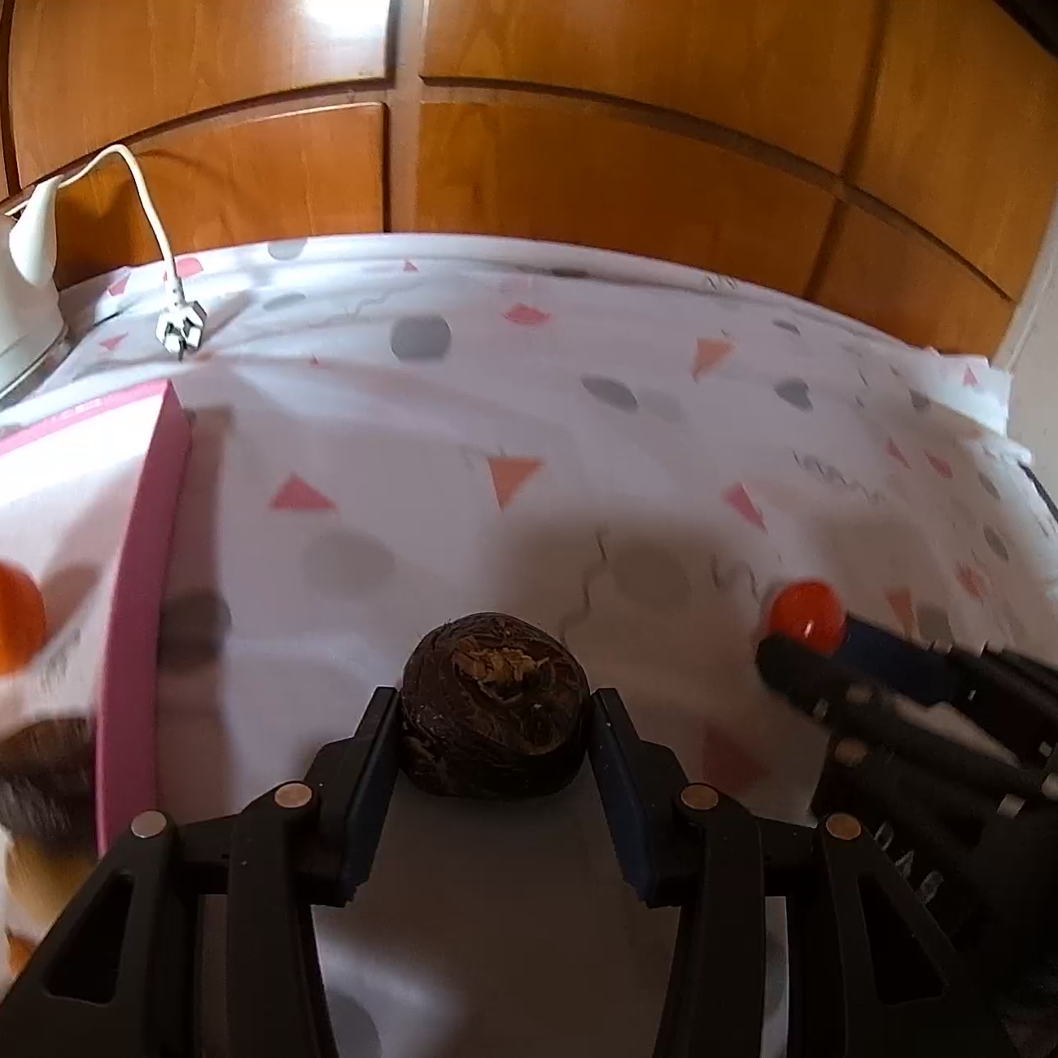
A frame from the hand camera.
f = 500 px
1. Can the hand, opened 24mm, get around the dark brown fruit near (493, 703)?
no
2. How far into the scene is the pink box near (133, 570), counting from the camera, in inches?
Around 4.5in.
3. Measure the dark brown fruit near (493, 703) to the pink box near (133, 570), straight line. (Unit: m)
It comes to 0.105m.
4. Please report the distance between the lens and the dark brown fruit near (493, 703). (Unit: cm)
Its depth is about 10.1cm.
